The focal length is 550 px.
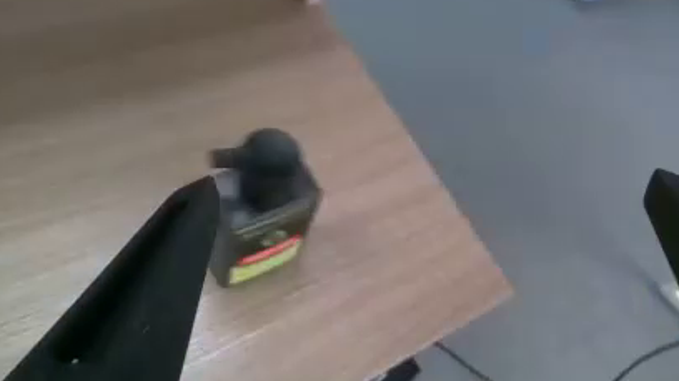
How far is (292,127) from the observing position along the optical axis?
47.0cm

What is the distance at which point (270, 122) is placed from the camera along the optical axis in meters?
0.47

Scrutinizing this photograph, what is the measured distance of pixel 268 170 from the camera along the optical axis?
0.30m

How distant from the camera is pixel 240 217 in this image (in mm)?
311

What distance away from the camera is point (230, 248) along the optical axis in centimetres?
33.0

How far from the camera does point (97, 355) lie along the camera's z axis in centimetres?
8.0
